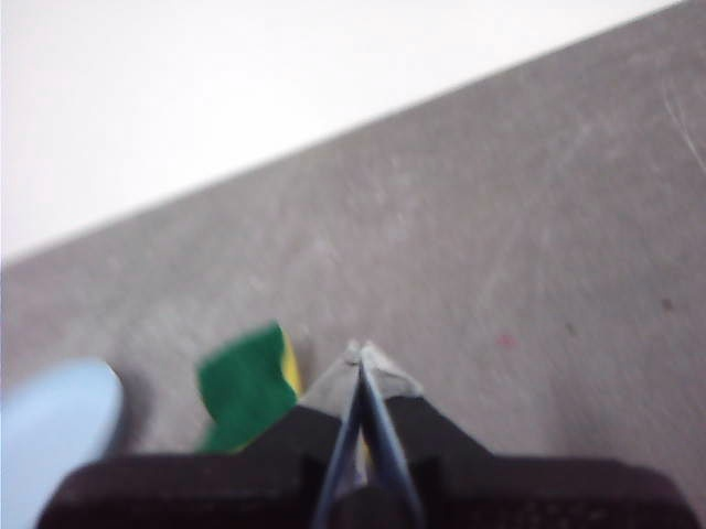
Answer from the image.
Work out how far the surface at (544,65) is from the camera's viewpoint. Depth: 68.2cm.
What depth would a depth sensor at the camera report for the surface at (682,470)? The camera is 21.1cm from the surface at (682,470).
Need depth of the surface at (349,25) from the camera. It's 71.1cm away.
For this photo, is the surface at (47,146) or the surface at (310,231) closer to the camera? Closer: the surface at (310,231)
Depth of the surface at (215,206) from the viewer? Looks like 74.6cm.
